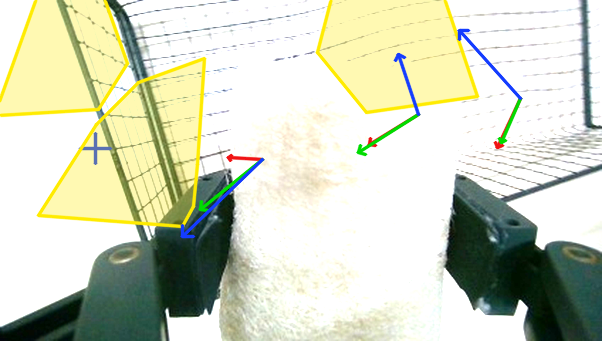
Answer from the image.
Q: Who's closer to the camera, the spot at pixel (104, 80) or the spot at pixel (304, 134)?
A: the spot at pixel (304, 134)
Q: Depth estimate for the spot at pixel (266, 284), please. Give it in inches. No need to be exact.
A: 3 in
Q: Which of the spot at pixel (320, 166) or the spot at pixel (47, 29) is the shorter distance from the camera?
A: the spot at pixel (320, 166)
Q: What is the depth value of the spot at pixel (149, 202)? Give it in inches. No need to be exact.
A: 8 in
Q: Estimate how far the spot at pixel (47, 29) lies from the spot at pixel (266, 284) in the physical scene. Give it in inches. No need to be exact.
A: 8 in
